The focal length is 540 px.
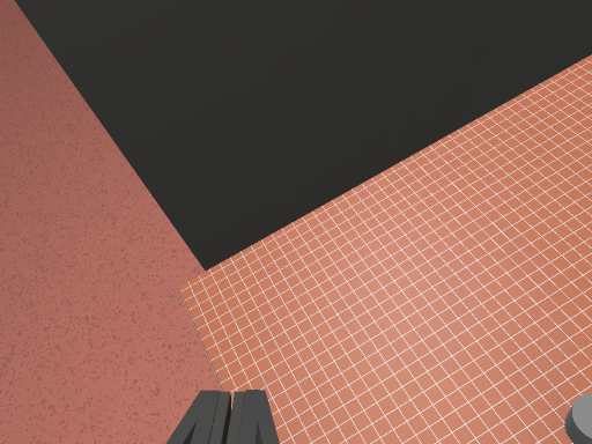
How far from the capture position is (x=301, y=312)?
0.383 meters

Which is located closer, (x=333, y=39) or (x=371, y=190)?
(x=371, y=190)

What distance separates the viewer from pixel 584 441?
28.6 cm

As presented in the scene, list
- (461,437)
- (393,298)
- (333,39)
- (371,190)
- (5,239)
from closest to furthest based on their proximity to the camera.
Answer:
(461,437) < (393,298) < (371,190) < (333,39) < (5,239)

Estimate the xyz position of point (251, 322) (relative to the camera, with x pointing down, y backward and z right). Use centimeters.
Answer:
(7.2, -38.7, -3.2)

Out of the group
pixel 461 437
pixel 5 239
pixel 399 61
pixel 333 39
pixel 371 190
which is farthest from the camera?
pixel 5 239

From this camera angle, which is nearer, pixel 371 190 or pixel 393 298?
pixel 393 298

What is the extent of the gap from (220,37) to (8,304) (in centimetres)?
106.9

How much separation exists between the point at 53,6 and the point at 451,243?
422mm

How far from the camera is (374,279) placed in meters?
0.385

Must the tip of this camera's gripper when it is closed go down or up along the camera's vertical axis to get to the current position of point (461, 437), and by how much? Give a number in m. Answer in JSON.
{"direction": "down", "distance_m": 0.094}

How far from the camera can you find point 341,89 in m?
0.744

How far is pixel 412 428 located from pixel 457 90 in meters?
0.661

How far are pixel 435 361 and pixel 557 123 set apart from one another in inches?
8.87

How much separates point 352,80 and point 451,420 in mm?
526

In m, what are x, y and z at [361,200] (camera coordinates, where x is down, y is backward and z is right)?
(-0.017, -0.429, 0.052)

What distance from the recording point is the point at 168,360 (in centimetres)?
116.3

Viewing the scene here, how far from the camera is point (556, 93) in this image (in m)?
0.449

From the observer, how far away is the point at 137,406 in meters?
1.117

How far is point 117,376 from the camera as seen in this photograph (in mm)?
1168

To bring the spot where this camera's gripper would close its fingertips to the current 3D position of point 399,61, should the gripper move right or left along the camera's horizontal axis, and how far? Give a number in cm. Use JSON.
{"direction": "right", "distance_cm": 15.8}

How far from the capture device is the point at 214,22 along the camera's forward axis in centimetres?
59.0

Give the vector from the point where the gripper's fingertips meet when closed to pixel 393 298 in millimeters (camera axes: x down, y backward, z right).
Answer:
(22, -278, 79)

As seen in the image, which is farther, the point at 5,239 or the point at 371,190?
the point at 5,239

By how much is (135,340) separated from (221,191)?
1.957 ft

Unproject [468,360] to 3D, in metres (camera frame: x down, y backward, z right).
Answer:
(0.087, -0.338, 0.109)

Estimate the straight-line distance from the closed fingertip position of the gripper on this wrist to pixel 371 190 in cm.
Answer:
34.9
